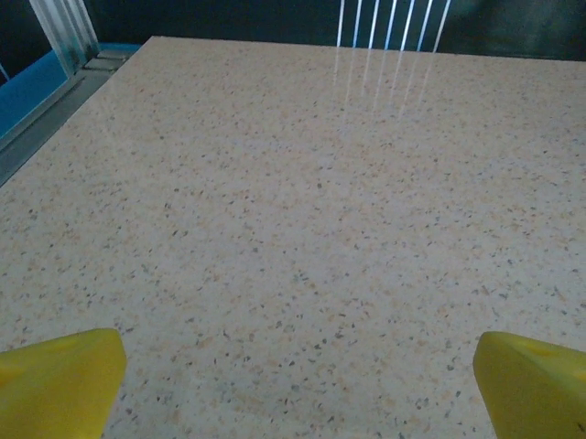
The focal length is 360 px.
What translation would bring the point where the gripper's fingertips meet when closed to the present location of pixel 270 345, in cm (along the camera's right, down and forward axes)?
(-1.2, 2.8, 8.3)

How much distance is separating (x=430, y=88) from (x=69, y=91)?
0.377 meters

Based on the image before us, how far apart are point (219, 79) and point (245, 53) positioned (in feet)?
0.218

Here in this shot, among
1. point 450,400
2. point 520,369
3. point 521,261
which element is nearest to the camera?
point 520,369

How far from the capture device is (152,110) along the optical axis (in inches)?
12.57

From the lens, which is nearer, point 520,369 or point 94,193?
point 520,369

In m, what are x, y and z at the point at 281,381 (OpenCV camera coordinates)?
(-0.005, 0.075, 0.164)

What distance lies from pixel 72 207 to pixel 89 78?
23.2 cm

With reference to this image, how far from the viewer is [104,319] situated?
0.602 ft

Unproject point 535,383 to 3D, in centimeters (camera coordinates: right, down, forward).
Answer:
(4.8, 3.3, 7.0)

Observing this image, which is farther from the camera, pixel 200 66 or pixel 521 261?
pixel 200 66

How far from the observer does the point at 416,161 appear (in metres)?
0.273

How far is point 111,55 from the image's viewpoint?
1.433 ft

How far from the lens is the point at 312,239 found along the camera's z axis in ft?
0.723

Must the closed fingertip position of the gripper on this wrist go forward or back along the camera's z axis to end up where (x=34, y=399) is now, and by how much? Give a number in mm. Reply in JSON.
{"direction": "back", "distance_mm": 29}

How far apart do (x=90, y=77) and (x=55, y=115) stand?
82mm

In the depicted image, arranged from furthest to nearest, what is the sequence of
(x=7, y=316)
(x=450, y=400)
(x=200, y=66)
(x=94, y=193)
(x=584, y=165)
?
(x=200, y=66) → (x=584, y=165) → (x=94, y=193) → (x=7, y=316) → (x=450, y=400)

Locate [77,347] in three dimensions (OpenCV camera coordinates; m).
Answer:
(-0.048, 0.028, 0.078)

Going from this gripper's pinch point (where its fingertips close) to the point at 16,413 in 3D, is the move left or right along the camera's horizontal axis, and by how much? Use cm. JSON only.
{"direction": "left", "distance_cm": 4.8}

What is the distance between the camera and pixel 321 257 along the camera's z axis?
21.1cm

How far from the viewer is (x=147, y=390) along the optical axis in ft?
0.527

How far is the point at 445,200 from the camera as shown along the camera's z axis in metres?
0.244

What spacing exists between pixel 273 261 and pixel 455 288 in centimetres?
10.4

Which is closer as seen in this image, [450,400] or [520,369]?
[520,369]

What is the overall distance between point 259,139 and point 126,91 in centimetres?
15.5

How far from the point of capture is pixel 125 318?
18.4 cm

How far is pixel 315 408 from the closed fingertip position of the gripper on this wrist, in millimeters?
81
